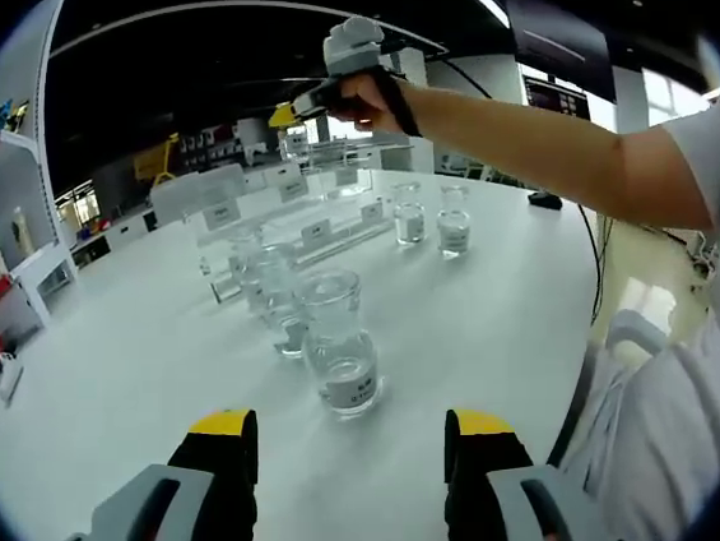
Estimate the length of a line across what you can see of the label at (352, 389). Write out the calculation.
True size ~ 3.4 cm
Opposite edges: (327, 400), (376, 380)
Apparent size = sqrt((376 - 327)**2 + (400 - 380)**2) = 53 px
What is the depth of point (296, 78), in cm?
419.1
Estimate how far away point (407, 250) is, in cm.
38.3
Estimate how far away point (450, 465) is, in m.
0.072
